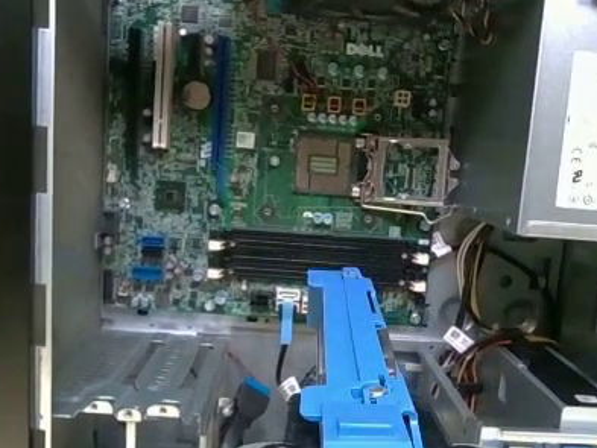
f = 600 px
depth reading for the surface at (477,353) - 16.9 inches
closer to viewer the surface at (85,125) vs the surface at (594,182) - the surface at (594,182)
the surface at (242,56) depth - 17.1 inches
viewer distance to the surface at (336,353) - 6.9 inches
real distance the surface at (594,182) to the surface at (242,56) - 9.9 inches
the surface at (435,122) camera depth - 17.3 inches
camera range to the surface at (427,170) - 17.2 inches
